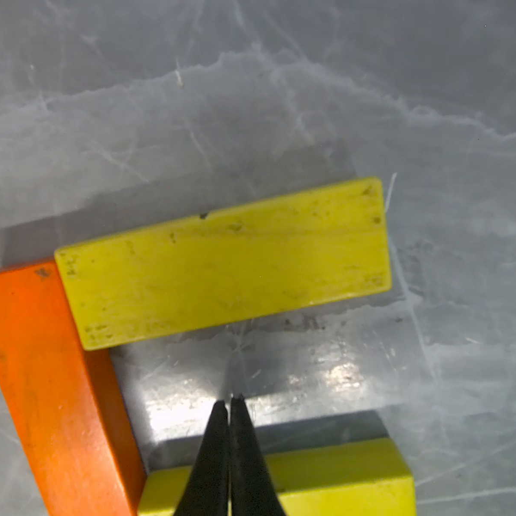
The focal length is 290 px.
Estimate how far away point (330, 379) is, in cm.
10.1
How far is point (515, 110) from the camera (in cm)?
8.4
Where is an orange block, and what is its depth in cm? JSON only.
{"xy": [56, 380], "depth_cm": 8.8}
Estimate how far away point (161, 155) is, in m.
0.09
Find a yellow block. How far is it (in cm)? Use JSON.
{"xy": [292, 251], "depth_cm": 7.8}
